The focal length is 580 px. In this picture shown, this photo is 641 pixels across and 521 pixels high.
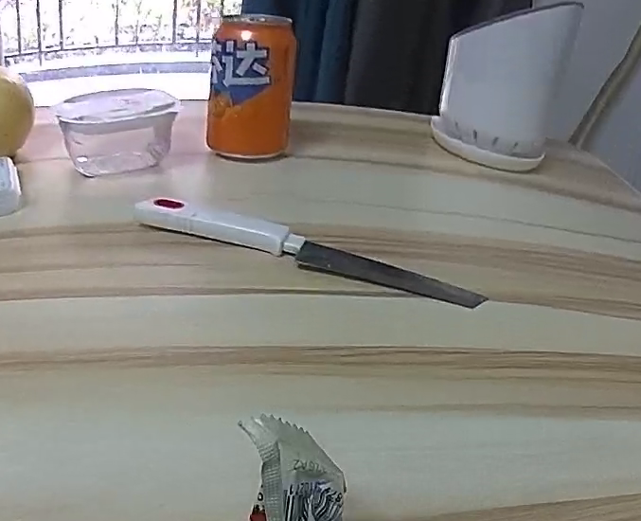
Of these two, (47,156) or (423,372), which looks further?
(47,156)

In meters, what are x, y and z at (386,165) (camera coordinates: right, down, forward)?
(0.054, -0.081, 0.481)

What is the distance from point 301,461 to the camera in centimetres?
11.8

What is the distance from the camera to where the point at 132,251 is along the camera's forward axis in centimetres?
31.3

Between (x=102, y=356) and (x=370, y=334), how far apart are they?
12.3 centimetres

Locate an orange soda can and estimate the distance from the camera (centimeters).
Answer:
[249, 88], 41.2 centimeters

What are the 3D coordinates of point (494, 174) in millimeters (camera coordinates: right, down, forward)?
(154, -83, 509)

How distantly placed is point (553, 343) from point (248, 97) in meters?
0.266

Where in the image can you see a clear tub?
[116, 134]

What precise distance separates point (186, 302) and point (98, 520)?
0.127 metres

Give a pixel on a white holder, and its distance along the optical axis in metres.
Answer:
[507,86], 0.488 metres

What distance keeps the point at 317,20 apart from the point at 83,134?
0.848m

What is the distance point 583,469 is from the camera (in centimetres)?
21.6

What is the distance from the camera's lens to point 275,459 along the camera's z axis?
11.7 cm

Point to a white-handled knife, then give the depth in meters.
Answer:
(309,249), 0.323 meters

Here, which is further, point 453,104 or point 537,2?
point 537,2

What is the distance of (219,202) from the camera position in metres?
0.377

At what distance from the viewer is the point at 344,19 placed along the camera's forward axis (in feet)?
3.542

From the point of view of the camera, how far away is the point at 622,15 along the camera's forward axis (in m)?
1.238

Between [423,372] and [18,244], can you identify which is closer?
[423,372]

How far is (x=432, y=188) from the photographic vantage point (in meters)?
0.449
